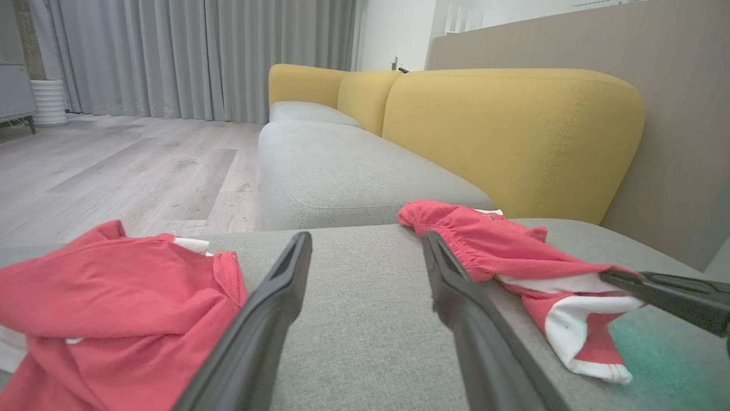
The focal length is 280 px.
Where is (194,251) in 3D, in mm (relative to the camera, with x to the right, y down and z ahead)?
(-144, 28, 233)

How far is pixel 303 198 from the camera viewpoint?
58.8 centimetres

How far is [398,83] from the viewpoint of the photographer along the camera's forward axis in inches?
57.41

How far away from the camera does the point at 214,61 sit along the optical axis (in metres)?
2.894

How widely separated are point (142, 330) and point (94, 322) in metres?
0.033

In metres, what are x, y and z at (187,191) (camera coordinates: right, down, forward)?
(-0.851, -0.129, 1.323)

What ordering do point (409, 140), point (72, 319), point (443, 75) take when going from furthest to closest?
point (409, 140) → point (443, 75) → point (72, 319)

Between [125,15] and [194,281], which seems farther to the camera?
[125,15]

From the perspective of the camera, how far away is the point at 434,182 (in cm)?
73.6

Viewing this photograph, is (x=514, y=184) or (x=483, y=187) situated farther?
(x=483, y=187)

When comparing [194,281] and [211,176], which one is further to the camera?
[211,176]

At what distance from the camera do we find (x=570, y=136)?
63.1 cm

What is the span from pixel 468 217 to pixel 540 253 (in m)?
0.081

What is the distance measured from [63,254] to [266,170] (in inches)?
29.62

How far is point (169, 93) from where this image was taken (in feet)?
9.467

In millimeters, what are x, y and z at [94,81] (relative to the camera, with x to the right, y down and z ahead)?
(-2695, -1363, 2632)

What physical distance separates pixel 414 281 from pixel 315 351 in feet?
0.419

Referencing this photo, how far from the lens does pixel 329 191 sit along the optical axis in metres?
0.602

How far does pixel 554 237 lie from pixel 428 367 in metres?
0.376

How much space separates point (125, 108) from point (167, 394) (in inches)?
149.74

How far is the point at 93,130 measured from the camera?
214.8 cm

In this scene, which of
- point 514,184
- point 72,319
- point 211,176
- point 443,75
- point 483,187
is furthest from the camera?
point 211,176

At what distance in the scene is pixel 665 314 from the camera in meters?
0.293
